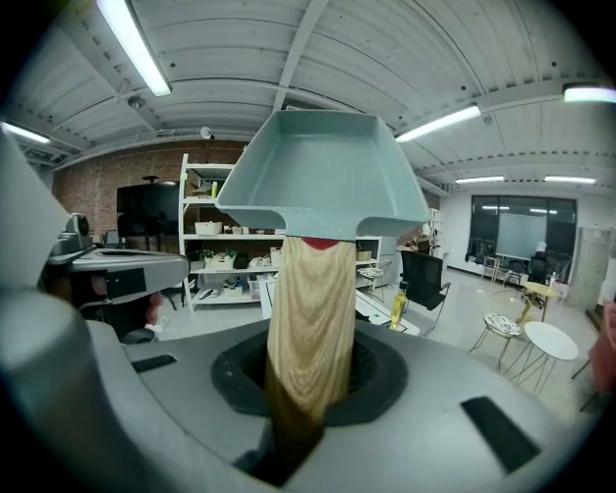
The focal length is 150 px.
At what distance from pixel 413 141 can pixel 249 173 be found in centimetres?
342.0

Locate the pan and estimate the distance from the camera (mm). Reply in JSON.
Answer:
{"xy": [322, 174], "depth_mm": 149}

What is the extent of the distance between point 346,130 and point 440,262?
5.265ft

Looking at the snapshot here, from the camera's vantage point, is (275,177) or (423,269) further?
(423,269)

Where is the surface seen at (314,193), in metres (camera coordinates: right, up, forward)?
(0.007, 0.052, 0.142)

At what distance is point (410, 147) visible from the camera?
7.650 ft

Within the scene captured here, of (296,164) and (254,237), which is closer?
(296,164)

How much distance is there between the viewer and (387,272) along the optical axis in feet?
9.310

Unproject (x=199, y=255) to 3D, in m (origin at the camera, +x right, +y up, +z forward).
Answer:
(-1.792, -0.161, 2.158)

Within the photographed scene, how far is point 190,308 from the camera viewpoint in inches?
65.30

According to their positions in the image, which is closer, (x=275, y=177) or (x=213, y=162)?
(x=275, y=177)

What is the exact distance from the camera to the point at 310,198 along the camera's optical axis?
0.140 m

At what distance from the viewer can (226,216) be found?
226.2 cm

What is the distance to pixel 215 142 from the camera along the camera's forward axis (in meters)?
2.000

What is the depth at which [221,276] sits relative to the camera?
93.39 inches

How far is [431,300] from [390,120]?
2.593 meters

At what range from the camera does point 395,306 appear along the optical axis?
56.3 cm

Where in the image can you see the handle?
[309, 331]

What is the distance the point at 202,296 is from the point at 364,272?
96.03 inches
